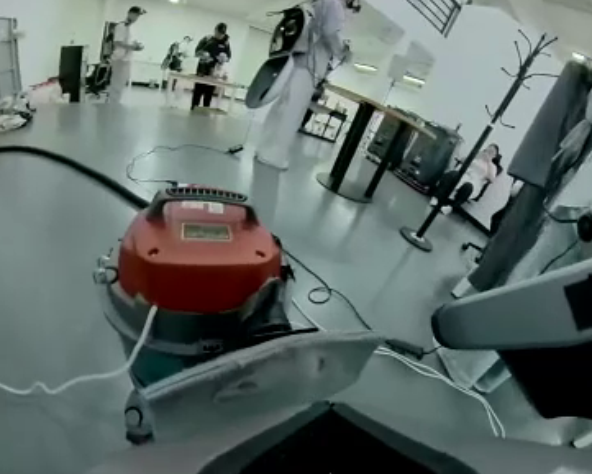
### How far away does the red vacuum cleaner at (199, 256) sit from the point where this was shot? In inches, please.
Close to 10.3in.

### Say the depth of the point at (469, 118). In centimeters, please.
Estimated at 370.8cm.

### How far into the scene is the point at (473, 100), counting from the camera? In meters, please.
Maybe 3.669m.

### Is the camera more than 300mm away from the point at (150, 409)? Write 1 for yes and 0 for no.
0

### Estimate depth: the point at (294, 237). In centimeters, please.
Roughly 124.9cm from the viewpoint.

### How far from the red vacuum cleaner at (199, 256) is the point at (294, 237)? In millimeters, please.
991mm or so.

